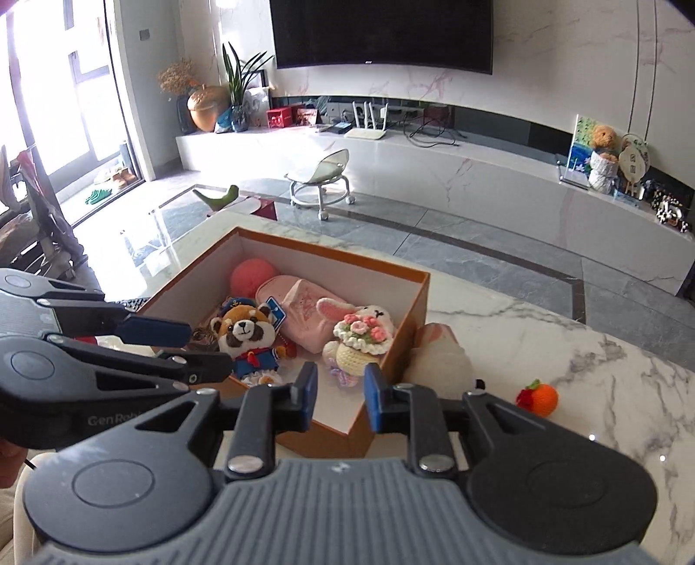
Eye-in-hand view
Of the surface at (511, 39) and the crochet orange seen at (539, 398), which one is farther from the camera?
surface at (511, 39)
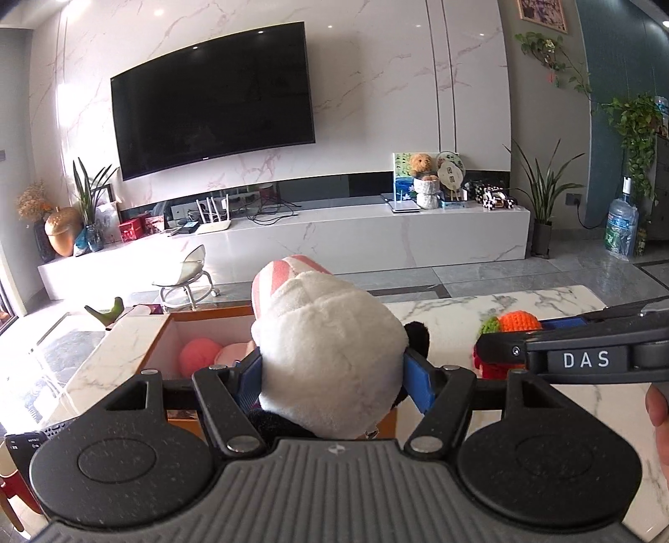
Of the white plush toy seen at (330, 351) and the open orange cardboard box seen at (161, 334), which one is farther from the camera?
open orange cardboard box
